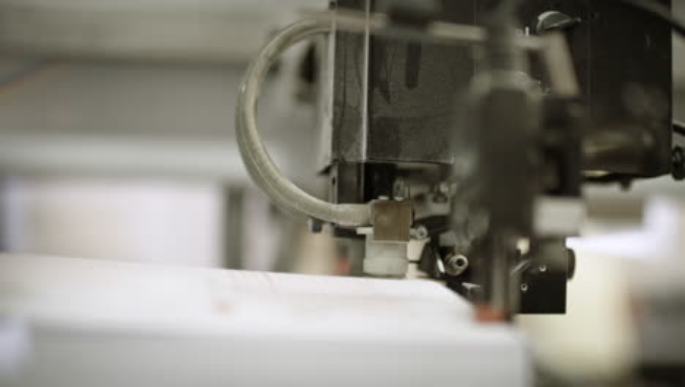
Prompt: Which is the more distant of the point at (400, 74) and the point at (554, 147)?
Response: the point at (400, 74)

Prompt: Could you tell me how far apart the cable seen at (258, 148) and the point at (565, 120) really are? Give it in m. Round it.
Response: 0.16 meters

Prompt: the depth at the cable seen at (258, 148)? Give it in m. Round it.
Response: 0.40 meters

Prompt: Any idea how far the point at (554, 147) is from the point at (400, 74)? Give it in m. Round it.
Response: 0.10 meters

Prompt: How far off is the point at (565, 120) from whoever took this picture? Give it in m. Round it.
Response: 0.32 meters

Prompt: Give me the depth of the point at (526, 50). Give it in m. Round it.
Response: 0.40 meters

